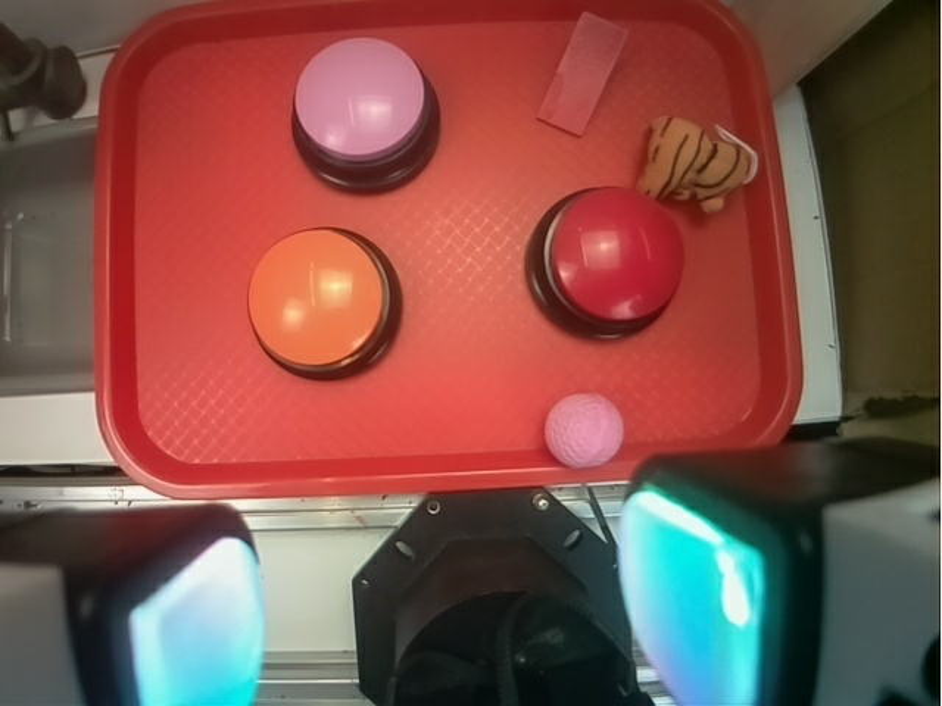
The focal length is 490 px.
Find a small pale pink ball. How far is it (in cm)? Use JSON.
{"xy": [585, 430], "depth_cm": 25.2}
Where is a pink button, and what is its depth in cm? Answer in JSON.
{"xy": [364, 103], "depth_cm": 25.9}
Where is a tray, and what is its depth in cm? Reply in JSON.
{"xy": [443, 443], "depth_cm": 28.6}
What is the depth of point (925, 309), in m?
0.248
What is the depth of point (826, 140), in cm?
30.2
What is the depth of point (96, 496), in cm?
28.2
